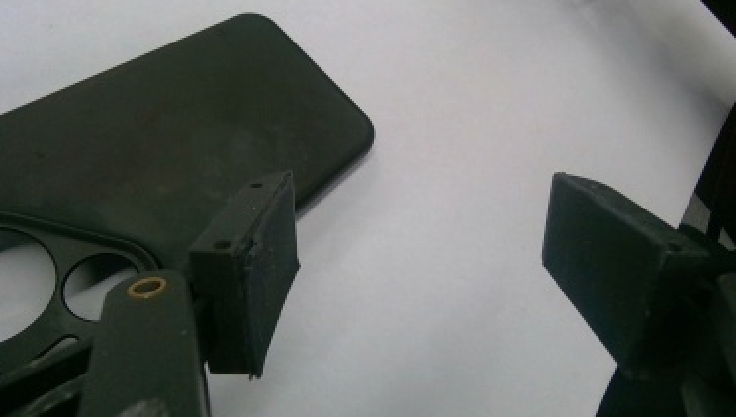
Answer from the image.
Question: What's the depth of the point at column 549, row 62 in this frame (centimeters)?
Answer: ~27.5 centimetres.

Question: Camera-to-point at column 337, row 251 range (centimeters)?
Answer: ~16.3 centimetres.

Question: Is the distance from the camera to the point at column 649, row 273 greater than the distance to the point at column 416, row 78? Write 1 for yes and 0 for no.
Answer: 0

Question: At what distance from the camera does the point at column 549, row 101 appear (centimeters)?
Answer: ~25.8 centimetres.

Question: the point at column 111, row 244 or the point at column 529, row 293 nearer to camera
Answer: The point at column 111, row 244.

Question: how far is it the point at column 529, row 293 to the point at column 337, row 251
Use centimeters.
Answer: ~9.2 centimetres.

